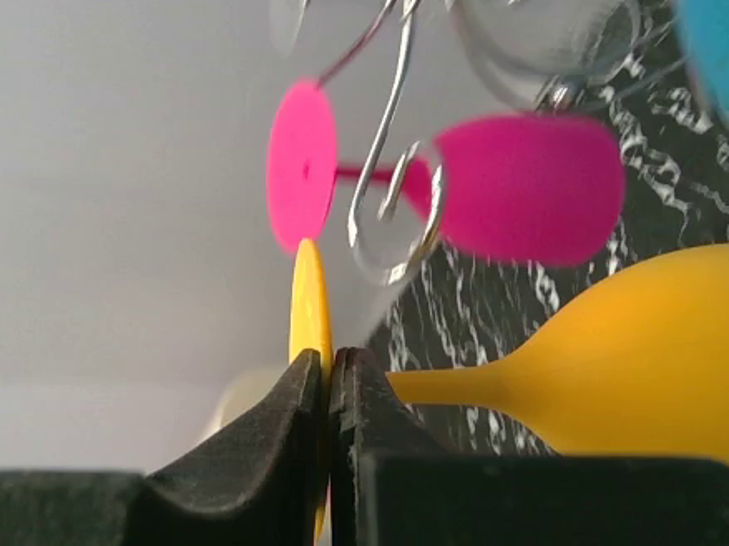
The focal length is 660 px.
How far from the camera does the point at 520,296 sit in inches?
26.68

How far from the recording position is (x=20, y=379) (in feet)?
3.255

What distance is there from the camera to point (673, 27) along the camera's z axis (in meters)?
0.530

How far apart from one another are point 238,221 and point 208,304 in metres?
0.176

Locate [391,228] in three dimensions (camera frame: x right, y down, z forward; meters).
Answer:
(0.035, -0.059, 0.861)

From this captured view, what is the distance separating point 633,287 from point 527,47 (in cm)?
55.3

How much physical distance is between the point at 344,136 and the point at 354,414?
25.73 inches

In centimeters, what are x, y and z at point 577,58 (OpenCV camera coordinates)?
(20.6, -20.7, 63.3)

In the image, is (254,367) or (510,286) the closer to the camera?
(510,286)

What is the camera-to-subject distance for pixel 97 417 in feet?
3.278

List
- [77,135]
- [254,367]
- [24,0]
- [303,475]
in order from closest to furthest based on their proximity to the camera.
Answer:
1. [303,475]
2. [24,0]
3. [77,135]
4. [254,367]

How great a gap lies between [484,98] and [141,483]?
28.27 inches

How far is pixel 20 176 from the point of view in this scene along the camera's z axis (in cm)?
69.9

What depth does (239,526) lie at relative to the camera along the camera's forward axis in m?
0.046

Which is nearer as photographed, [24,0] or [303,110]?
[303,110]

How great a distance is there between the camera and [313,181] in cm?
28.6

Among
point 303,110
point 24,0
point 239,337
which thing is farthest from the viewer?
point 239,337

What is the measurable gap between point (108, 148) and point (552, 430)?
0.632 meters

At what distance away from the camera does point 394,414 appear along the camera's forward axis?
10.0cm

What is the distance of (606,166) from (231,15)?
40.2 centimetres

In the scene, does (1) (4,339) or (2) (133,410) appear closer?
(1) (4,339)

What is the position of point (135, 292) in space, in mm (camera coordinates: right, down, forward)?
(-310, 27, 884)

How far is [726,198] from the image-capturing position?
0.471 meters
